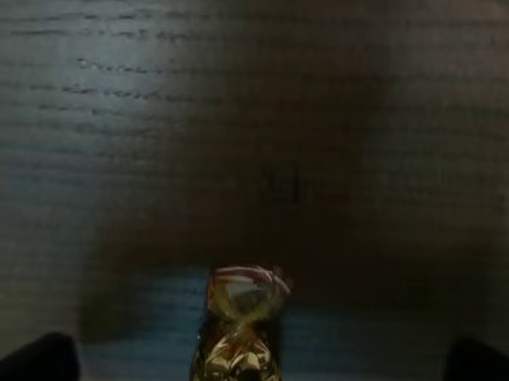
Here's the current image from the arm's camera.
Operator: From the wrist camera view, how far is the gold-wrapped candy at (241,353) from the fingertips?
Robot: Approx. 9 mm
